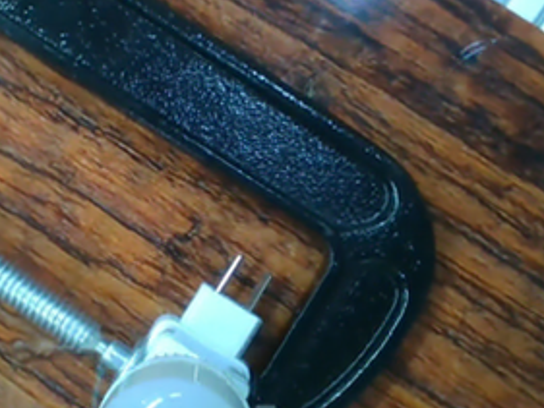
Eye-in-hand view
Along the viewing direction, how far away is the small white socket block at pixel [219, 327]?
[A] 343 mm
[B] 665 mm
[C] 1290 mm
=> A
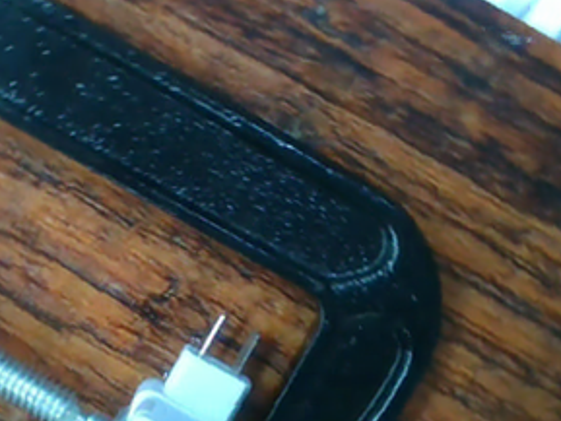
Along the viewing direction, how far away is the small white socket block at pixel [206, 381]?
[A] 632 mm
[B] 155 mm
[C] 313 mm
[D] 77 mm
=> C
